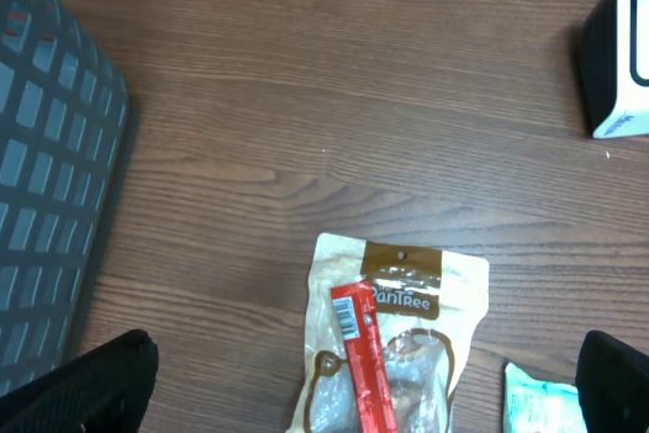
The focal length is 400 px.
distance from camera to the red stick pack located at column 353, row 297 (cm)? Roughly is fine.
33 cm
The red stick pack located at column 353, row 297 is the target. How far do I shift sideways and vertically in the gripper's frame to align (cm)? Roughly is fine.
left: 1 cm, down: 13 cm
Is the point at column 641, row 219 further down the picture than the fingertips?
no
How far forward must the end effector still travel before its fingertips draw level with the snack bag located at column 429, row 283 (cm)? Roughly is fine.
21 cm
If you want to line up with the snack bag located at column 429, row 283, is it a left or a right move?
right
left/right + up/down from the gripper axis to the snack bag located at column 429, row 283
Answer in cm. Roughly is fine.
right: 6 cm, down: 13 cm
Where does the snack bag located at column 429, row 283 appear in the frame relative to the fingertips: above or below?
above
